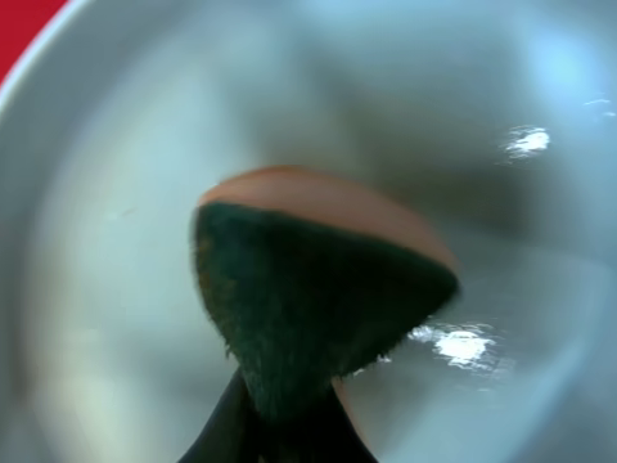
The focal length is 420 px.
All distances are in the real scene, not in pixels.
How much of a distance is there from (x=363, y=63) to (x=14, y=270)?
0.287 feet

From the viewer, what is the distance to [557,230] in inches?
4.53

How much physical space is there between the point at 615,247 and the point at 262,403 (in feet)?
0.349

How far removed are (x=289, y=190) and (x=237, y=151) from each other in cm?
1.5

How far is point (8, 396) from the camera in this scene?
8.8 cm

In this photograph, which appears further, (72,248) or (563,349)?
(563,349)

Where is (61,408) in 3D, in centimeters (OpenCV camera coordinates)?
(-5.9, 4.2, 9.4)

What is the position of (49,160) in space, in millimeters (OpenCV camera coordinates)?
(-52, -14, 81)

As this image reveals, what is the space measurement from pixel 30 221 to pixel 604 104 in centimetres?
13.4

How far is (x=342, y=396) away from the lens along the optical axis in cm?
11.3

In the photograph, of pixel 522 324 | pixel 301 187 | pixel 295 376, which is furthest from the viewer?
pixel 522 324

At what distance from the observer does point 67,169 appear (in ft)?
0.272

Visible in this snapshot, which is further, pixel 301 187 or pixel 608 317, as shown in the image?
pixel 608 317

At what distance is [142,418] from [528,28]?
0.423 ft

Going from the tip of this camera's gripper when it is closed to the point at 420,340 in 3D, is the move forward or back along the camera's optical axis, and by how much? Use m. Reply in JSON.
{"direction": "forward", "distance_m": 0.021}

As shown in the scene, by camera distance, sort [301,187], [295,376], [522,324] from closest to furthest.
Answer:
[295,376] < [301,187] < [522,324]

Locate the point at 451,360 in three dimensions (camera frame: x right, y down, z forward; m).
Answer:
(0.040, 0.036, 0.119)

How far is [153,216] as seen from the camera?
0.297 feet

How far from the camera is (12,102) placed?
7.4cm

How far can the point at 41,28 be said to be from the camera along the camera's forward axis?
7.2 centimetres

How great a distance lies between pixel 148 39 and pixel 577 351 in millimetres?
141

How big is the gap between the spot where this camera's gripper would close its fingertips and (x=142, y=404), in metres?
0.035

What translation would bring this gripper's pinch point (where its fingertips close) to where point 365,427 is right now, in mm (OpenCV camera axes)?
(23, 20, 22)

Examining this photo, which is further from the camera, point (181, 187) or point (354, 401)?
point (354, 401)

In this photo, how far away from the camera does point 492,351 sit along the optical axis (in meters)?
0.121

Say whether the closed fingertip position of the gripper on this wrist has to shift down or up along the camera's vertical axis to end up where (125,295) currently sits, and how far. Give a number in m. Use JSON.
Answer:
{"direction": "up", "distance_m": 0.019}

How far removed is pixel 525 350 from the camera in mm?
123
